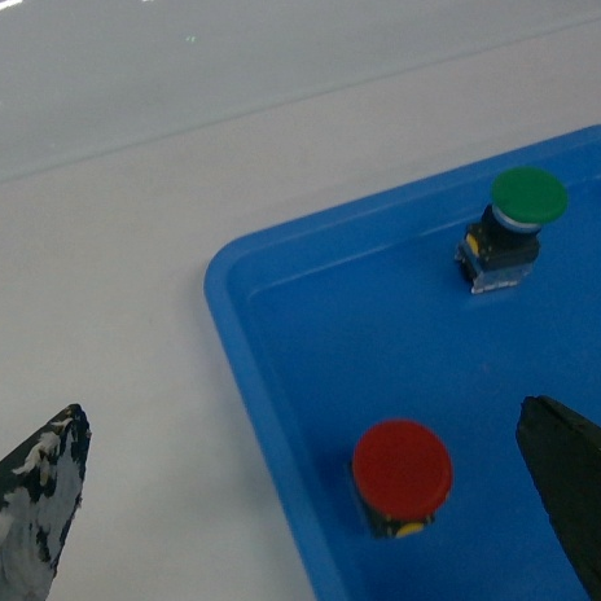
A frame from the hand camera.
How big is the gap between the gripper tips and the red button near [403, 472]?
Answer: 122 millimeters
